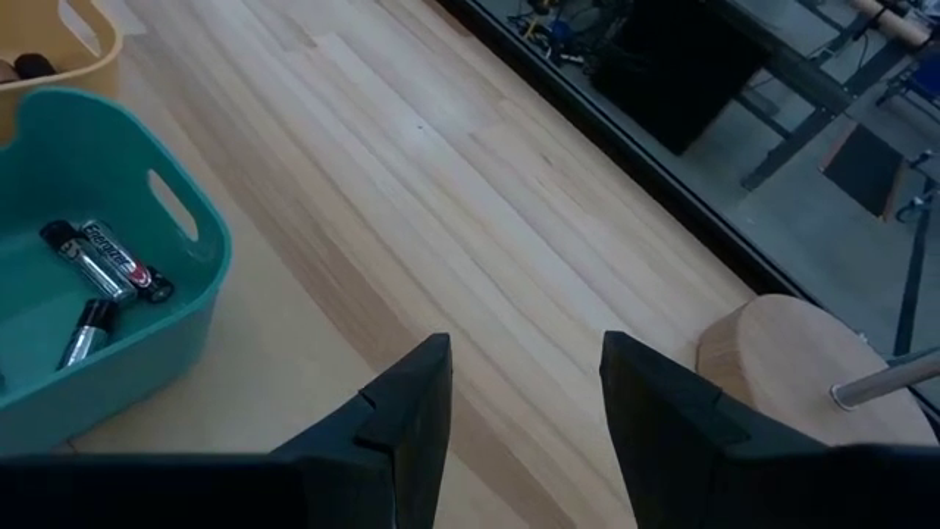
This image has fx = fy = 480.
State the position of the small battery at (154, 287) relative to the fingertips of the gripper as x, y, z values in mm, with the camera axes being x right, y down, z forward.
-137, -11, 80
